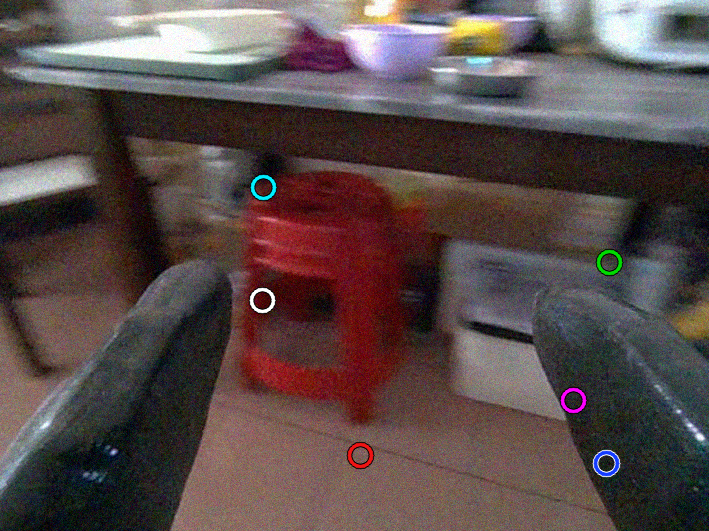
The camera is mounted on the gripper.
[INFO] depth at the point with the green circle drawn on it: 1.073 metres
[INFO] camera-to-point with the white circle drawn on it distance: 0.979 metres
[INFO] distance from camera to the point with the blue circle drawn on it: 0.075 metres
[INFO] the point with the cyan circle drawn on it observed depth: 0.953 metres
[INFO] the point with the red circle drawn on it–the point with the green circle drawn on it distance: 0.708 metres
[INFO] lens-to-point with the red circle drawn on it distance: 0.960 metres
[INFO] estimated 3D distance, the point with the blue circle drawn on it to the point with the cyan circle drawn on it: 0.927 metres
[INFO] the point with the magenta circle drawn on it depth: 0.084 metres
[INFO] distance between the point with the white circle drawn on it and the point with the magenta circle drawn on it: 0.926 metres
